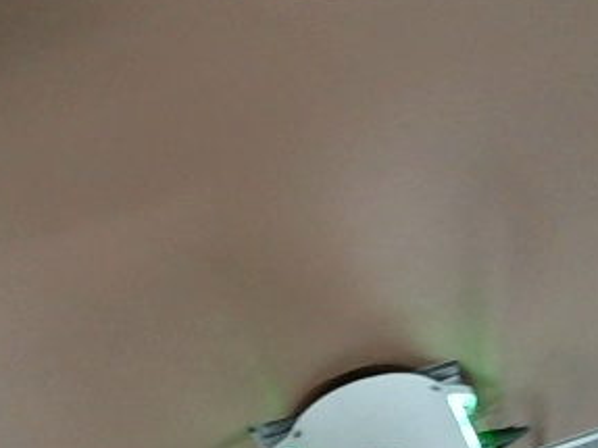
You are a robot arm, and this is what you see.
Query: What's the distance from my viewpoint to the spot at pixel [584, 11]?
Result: Approximately 20.4 in
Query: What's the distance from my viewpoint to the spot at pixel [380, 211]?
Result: Approximately 22.9 in
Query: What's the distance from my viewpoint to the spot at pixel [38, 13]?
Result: Approximately 16.1 in
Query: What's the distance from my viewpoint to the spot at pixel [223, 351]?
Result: Approximately 25.0 in
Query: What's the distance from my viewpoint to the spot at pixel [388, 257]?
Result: Approximately 24.3 in
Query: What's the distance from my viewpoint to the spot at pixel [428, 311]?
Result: Approximately 26.5 in
